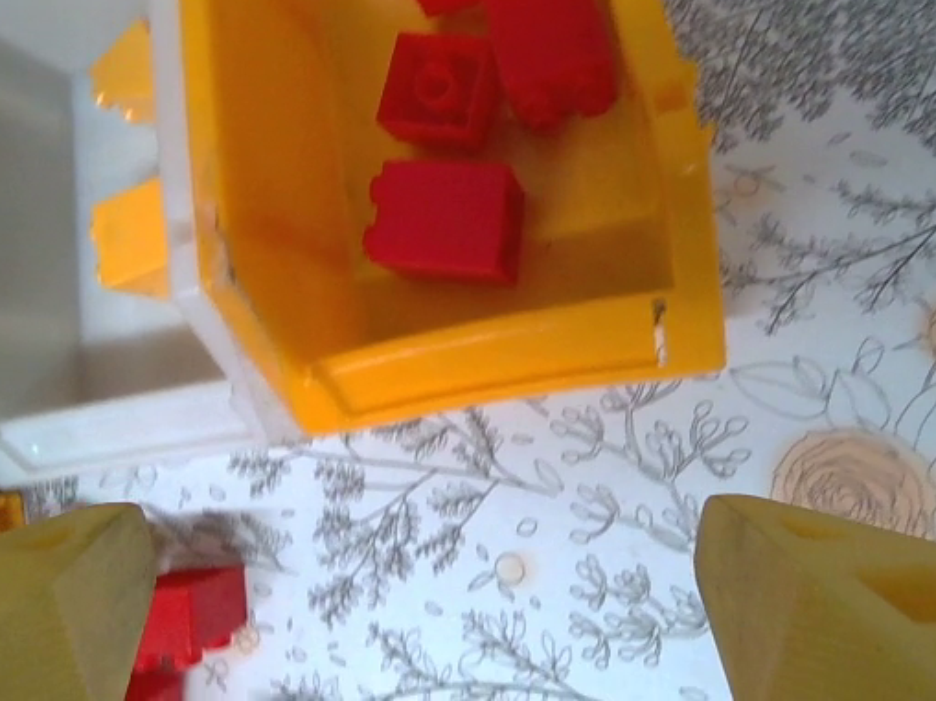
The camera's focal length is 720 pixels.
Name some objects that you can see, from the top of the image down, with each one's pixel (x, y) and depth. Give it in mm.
- yellow toy block: [122, 78], 262 mm
- red toy block: [440, 91], 231 mm
- red toy block: [462, 221], 206 mm
- yellow toy block: [127, 230], 247 mm
- red toy block: [194, 611], 219 mm

